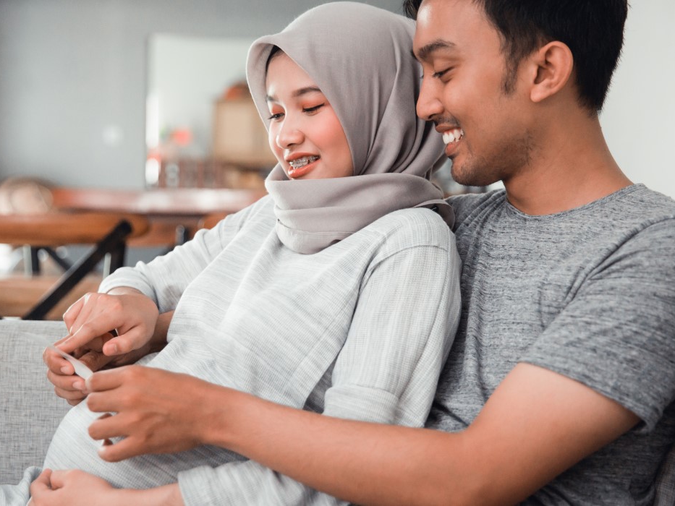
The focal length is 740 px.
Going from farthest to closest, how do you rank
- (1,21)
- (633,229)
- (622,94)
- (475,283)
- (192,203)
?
(1,21), (192,203), (622,94), (475,283), (633,229)

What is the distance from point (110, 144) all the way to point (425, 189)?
24.7 ft

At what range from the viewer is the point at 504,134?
1.11 metres

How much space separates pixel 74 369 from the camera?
41.2 inches

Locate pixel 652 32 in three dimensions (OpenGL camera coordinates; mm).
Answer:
(926, 650, -2186)

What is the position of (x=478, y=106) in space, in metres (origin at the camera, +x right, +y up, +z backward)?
(0.21, 0.22, -1.09)

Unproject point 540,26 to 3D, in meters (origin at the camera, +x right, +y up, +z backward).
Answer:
(0.30, 0.33, -1.08)

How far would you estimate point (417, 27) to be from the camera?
3.81 ft

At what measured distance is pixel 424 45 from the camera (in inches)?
44.4

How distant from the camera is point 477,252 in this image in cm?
114

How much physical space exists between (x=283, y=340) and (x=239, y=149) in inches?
301

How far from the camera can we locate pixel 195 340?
1084mm

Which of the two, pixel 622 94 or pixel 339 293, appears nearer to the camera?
pixel 339 293

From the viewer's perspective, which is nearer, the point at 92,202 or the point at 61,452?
the point at 61,452

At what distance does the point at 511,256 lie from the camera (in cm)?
107

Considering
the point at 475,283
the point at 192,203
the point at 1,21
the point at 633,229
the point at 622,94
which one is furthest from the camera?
the point at 1,21

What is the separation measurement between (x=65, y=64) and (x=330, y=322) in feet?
26.3

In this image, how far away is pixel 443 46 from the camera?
1.10 metres

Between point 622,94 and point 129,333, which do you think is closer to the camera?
point 129,333

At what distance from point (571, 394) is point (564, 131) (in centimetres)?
46

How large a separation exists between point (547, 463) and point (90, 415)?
63 cm

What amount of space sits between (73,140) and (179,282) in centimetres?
737

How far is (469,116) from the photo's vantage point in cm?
110
